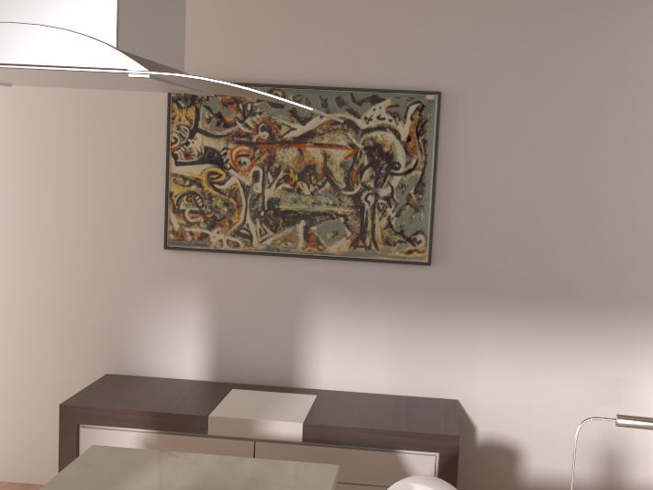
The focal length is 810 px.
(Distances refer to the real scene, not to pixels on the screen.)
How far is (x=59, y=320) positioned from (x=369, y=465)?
1729mm

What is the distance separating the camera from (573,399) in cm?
376

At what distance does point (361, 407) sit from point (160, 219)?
1.31 m

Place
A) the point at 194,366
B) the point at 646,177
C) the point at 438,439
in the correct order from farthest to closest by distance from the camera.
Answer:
the point at 194,366 → the point at 646,177 → the point at 438,439

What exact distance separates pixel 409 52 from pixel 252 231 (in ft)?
3.63

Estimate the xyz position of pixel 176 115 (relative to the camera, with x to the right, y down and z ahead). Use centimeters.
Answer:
(-70, -61, 386)

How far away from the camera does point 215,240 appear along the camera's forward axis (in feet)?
12.8

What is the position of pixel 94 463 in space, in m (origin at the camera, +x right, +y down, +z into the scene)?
(-0.70, 0.66, 2.50)

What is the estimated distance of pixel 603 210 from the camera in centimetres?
366

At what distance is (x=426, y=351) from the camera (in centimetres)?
384

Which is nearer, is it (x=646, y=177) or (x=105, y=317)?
(x=646, y=177)

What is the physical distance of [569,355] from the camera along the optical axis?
12.3 feet

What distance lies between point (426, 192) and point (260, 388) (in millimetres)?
1212

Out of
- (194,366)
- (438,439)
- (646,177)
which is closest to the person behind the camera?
(438,439)

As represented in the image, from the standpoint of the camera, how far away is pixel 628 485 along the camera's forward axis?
377 cm

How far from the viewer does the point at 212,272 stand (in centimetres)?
394

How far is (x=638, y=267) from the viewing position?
144 inches

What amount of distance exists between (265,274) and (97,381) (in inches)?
36.6

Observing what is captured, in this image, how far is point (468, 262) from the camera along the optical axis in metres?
3.77

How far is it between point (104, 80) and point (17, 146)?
3.20 m

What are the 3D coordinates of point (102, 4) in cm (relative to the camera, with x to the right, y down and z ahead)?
(-26, -28, 95)

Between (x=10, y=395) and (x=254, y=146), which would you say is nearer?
(x=254, y=146)
